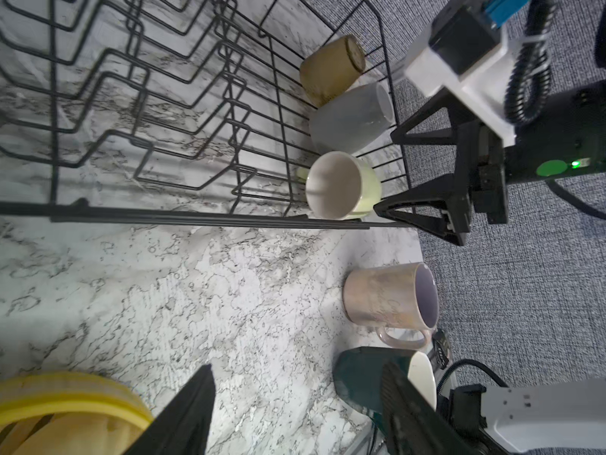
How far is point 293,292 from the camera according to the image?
334 millimetres

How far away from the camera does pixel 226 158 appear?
29.8cm

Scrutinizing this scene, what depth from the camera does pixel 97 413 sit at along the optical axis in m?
0.140

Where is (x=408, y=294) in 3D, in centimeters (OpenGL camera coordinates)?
(13.7, -8.1, -33.3)

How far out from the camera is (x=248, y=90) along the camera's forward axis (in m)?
0.340

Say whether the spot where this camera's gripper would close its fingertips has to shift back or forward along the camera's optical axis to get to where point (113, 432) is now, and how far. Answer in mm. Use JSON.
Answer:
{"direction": "forward", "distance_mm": 44}

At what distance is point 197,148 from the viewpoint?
10.74 inches

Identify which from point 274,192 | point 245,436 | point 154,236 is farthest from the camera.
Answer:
point 274,192

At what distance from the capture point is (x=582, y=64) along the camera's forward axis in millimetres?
551

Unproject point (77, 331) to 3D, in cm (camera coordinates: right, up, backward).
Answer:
(-16.3, -7.0, -17.6)

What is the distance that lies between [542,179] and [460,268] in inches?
22.73

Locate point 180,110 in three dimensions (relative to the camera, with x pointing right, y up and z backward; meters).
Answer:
(-0.130, 0.116, -0.267)

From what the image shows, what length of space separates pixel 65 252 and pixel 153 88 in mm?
164

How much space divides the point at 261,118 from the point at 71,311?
0.937 ft

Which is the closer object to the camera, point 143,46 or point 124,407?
point 124,407

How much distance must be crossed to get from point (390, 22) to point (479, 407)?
2.538 ft

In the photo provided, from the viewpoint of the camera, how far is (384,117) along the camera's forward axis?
0.336 m

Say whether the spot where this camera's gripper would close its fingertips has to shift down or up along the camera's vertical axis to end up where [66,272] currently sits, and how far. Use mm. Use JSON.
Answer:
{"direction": "up", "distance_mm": 23}

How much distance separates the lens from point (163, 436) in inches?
2.37

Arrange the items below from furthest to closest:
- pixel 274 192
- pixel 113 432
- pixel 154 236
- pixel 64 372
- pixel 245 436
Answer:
pixel 274 192, pixel 245 436, pixel 154 236, pixel 64 372, pixel 113 432

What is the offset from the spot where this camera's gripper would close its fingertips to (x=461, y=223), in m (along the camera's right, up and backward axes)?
(0.126, 0.056, -0.107)

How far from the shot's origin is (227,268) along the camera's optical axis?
0.271 metres

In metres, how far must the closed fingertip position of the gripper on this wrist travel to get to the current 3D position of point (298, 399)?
0.256

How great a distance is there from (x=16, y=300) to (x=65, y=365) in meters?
0.051

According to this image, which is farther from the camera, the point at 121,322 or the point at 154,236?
the point at 154,236

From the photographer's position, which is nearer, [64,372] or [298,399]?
[64,372]

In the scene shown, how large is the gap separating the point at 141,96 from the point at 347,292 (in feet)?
1.140
